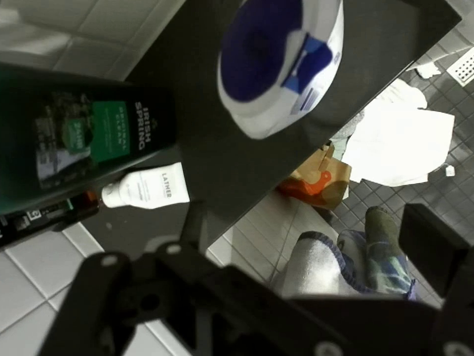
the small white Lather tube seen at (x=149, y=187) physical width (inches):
1.8
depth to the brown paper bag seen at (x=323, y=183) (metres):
1.054
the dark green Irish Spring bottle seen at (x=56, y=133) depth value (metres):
0.229
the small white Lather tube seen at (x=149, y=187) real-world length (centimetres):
10.0
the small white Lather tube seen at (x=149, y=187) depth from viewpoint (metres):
0.428
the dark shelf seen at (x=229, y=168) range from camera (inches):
16.0
